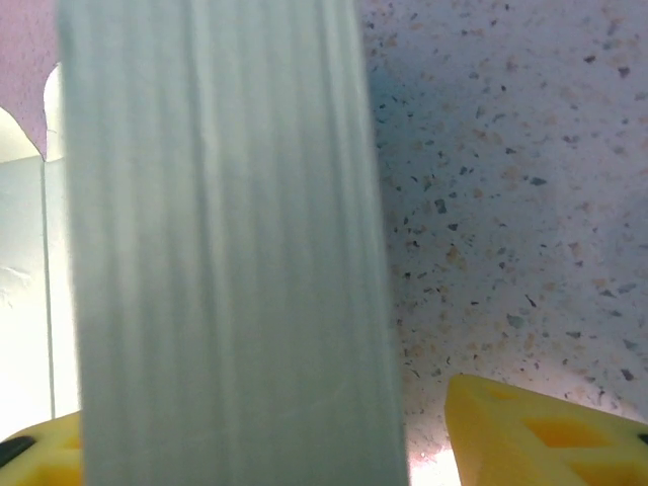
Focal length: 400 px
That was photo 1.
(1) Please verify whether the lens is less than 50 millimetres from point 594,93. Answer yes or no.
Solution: no
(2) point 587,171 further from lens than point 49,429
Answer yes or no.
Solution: yes
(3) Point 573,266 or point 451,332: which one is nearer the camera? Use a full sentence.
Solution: Looking at point 573,266 and point 451,332, what sits nearer the lens is point 573,266.
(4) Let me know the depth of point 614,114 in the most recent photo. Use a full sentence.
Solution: From the lens, point 614,114 in the most recent photo is about 97 millimetres away.
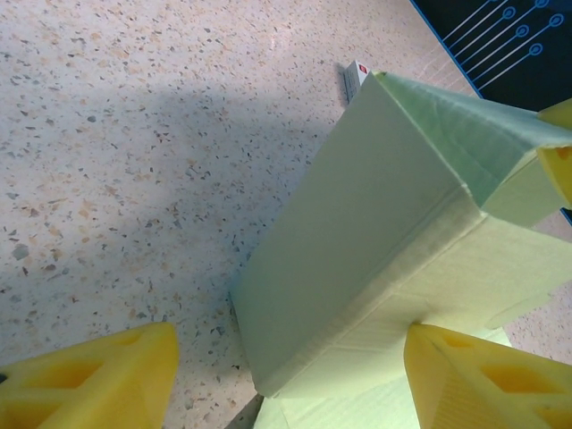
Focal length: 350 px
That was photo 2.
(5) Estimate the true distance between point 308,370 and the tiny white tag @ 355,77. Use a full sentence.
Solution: The estimated distance from the tiny white tag @ 355,77 to point 308,370 is 250 millimetres.
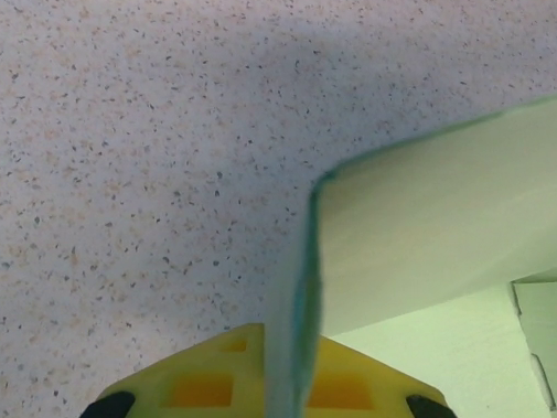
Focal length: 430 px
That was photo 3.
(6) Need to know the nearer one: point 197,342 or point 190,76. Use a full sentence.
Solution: Between point 197,342 and point 190,76, the lens is nearest to point 197,342.
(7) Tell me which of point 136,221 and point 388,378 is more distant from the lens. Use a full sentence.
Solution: Between point 388,378 and point 136,221, the one that lies farther from the camera is point 136,221.
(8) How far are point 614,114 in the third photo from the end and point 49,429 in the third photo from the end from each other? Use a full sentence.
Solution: Measured point to point, point 614,114 in the third photo from the end and point 49,429 in the third photo from the end are 138 millimetres apart.
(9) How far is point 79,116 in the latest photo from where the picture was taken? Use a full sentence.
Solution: Point 79,116 in the latest photo lies at roughly 246 millimetres from the camera.
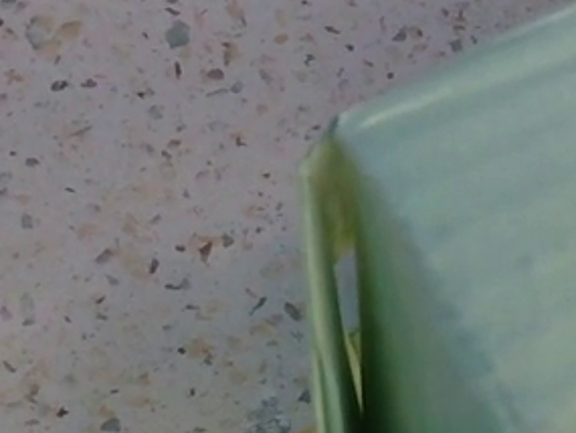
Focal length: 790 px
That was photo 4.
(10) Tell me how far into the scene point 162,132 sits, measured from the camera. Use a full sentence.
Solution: Looking through the camera, point 162,132 is about 143 millimetres away.
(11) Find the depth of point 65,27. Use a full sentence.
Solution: From the viewpoint of this photo, point 65,27 is 143 millimetres away.
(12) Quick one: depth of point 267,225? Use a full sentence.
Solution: The range from the camera to point 267,225 is 144 millimetres.
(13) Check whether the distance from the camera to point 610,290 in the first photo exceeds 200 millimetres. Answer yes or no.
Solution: no
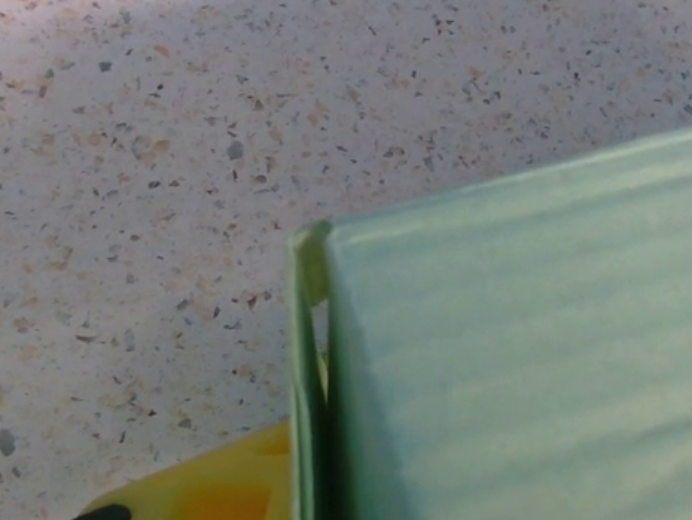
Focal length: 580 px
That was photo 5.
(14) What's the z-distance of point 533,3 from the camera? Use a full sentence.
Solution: The photo places point 533,3 at a depth of 184 millimetres.
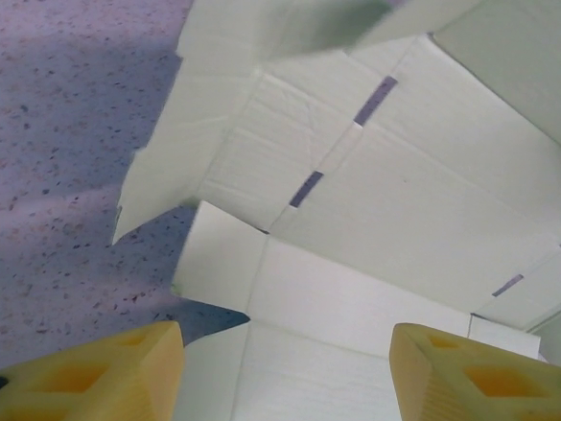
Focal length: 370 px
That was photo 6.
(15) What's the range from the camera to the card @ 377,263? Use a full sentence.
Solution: The depth of the card @ 377,263 is 197 millimetres.
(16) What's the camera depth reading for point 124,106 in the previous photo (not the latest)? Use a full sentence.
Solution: Looking through the camera, point 124,106 in the previous photo (not the latest) is about 144 millimetres away.
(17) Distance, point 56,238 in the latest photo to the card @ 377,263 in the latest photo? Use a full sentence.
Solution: The direct distance between point 56,238 in the latest photo and the card @ 377,263 in the latest photo works out to 161 millimetres.
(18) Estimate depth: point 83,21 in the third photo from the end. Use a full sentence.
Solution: Point 83,21 in the third photo from the end has a depth from the camera of 144 millimetres.
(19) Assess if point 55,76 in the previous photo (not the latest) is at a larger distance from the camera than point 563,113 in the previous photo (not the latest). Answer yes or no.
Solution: no
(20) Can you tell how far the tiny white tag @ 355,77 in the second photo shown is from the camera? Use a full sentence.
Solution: The depth at the tiny white tag @ 355,77 in the second photo shown is 289 millimetres.
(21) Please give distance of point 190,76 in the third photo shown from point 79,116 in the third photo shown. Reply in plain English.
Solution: Straight-line distance, point 190,76 in the third photo shown to point 79,116 in the third photo shown: 72 millimetres.
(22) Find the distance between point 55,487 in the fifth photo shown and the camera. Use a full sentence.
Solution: The depth at point 55,487 in the fifth photo shown is 128 millimetres.
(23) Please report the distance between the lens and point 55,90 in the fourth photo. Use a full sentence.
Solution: Point 55,90 in the fourth photo is at a depth of 142 millimetres.
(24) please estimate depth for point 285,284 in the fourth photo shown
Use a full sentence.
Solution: The photo places point 285,284 in the fourth photo shown at a depth of 143 millimetres.
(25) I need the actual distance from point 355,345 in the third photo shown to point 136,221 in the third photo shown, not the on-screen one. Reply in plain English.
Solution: Straight-line distance, point 355,345 in the third photo shown to point 136,221 in the third photo shown: 128 millimetres.
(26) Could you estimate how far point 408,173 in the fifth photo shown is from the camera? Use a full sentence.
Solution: The distance between the lens and point 408,173 in the fifth photo shown is 163 millimetres.
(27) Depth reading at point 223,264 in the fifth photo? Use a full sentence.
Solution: The depth of point 223,264 in the fifth photo is 145 millimetres.
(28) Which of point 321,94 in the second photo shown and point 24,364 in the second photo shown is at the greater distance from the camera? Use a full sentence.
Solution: From the camera's viewpoint, the farther of point 321,94 in the second photo shown and point 24,364 in the second photo shown is point 321,94 in the second photo shown.
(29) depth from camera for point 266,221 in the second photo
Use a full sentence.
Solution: The estimated depth of point 266,221 in the second photo from the camera is 178 millimetres.
